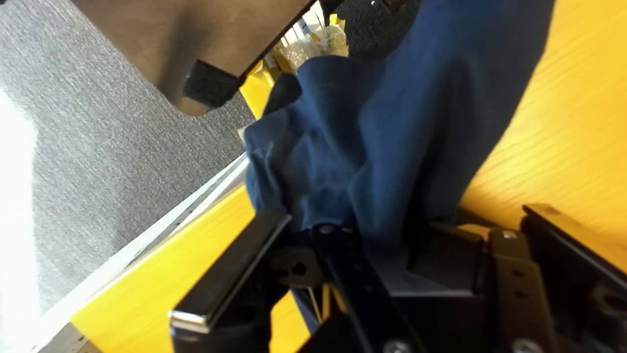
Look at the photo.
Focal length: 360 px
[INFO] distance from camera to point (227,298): 3.6 in
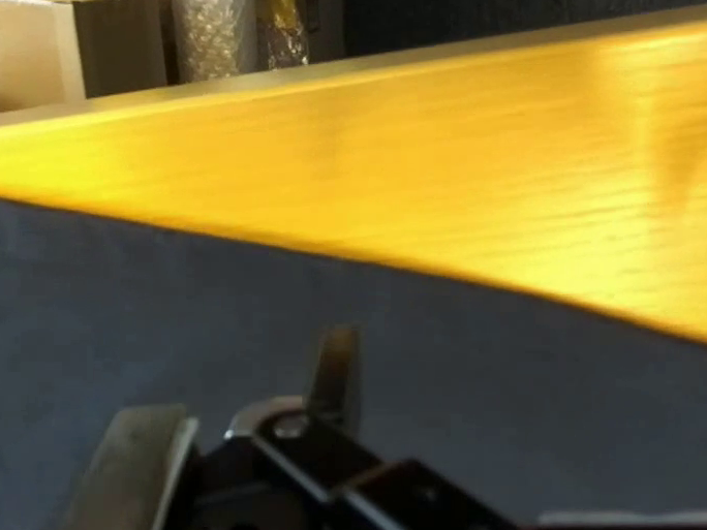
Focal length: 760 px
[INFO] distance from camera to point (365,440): 10.2 in
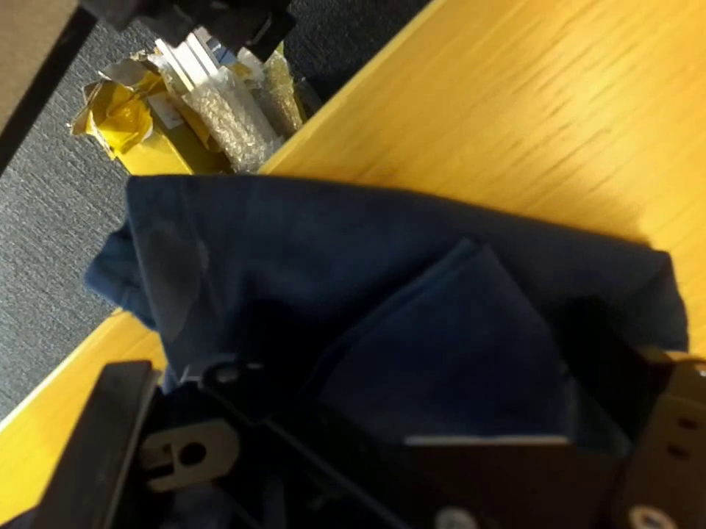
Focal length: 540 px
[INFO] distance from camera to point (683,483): 3.1 in
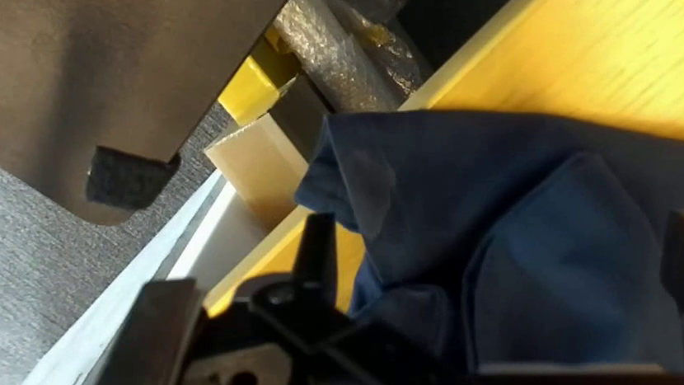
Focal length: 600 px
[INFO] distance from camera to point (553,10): 8.5 in
